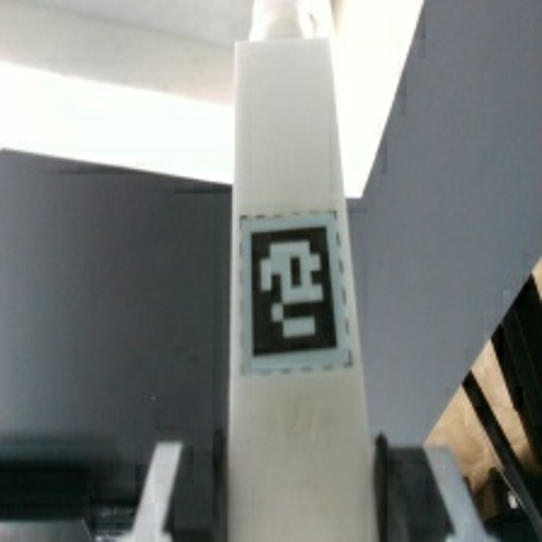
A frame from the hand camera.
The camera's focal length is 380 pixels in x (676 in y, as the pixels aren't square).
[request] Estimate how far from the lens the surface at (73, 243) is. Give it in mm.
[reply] 247 millimeters.
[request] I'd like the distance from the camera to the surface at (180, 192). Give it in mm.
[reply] 232 millimeters.
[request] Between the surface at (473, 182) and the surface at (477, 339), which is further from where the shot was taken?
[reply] The surface at (477, 339).
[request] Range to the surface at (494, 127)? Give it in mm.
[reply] 223 millimeters.
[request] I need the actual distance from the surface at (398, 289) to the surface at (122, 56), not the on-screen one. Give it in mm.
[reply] 211 millimeters.
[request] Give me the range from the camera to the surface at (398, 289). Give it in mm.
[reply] 291 millimeters.
